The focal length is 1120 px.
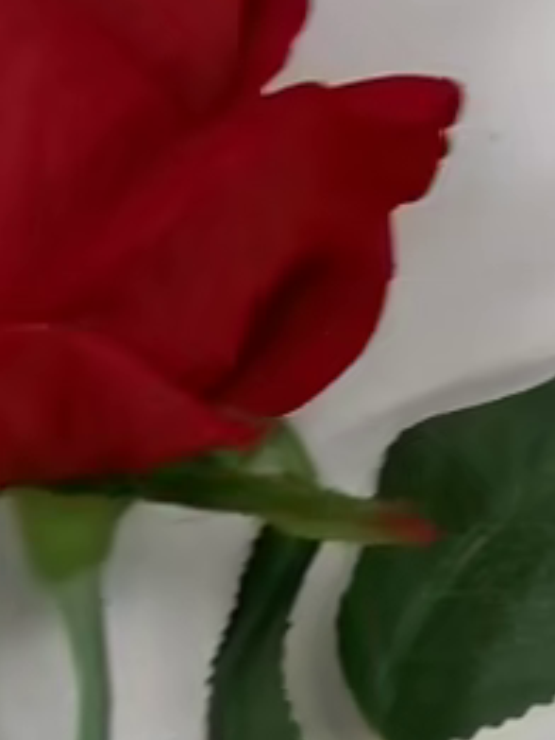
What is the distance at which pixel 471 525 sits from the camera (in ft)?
0.489

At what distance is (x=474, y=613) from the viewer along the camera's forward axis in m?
0.150

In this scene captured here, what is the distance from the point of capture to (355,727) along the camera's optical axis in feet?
0.528

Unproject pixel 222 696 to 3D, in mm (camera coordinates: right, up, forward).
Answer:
(-8, -49, 162)

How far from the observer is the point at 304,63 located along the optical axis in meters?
0.151

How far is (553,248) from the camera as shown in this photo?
15.0 centimetres

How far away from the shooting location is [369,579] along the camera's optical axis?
6.09 inches

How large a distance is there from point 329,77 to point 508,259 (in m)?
0.033

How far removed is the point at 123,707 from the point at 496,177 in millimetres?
93

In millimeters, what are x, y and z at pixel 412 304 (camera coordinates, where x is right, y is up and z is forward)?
(18, 8, 153)

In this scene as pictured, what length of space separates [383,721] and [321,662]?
0.040 ft

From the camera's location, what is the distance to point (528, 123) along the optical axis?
0.149 metres

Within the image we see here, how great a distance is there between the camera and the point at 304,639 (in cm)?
16.0

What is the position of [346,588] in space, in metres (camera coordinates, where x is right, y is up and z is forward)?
(0.010, -0.031, 0.158)

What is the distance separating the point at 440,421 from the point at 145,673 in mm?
58

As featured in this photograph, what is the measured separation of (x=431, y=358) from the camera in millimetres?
153
